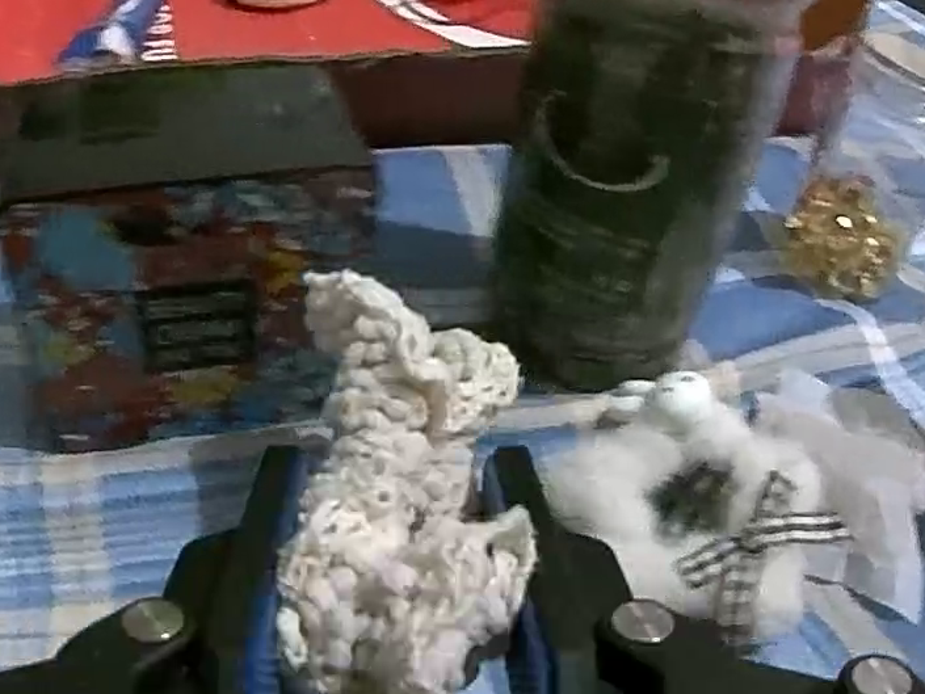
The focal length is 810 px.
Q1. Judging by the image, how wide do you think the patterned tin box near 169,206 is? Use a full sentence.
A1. The patterned tin box near 169,206 is approximately 66 mm in width.

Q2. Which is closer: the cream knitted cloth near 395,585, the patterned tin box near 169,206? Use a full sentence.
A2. Depth-wise, of the cream knitted cloth near 395,585 and the patterned tin box near 169,206, the nearer is the cream knitted cloth.

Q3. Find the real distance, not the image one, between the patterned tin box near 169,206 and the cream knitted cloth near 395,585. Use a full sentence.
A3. Between the patterned tin box near 169,206 and the cream knitted cloth near 395,585, the distance is 73 mm.

